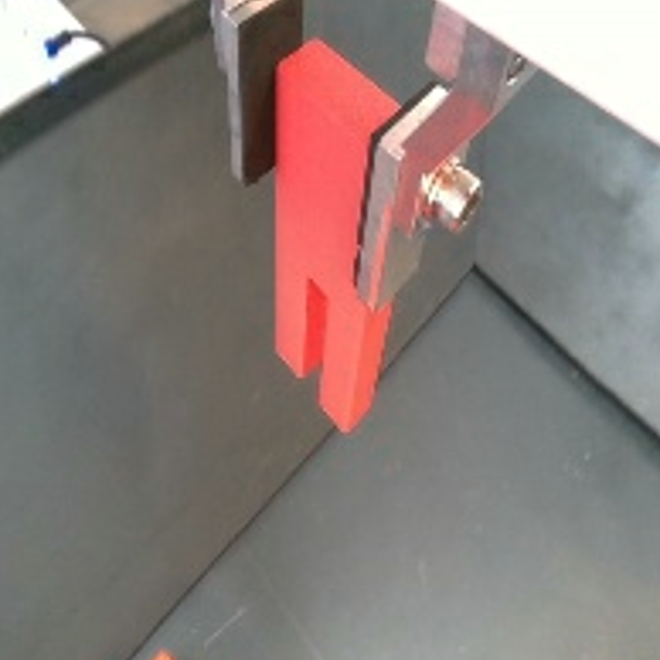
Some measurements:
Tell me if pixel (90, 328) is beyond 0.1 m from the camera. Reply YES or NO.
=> YES.
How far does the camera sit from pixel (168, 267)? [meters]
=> 0.294 m.
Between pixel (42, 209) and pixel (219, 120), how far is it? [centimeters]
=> 10.5 cm.
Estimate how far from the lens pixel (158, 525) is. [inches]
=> 11.9 in.
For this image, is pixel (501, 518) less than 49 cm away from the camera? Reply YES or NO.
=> YES.
